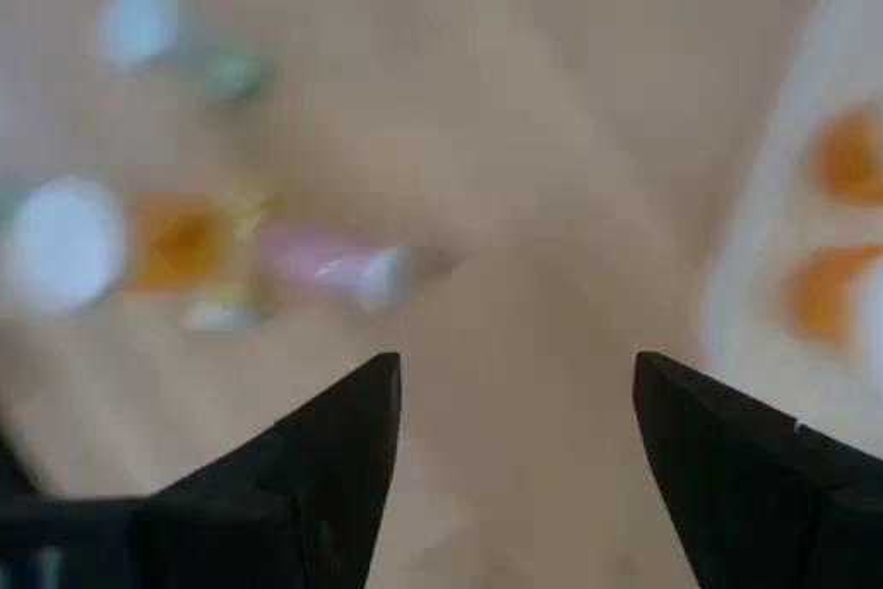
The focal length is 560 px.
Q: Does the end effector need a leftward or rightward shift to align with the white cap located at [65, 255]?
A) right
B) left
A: B
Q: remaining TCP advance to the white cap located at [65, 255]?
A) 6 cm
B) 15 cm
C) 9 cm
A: C
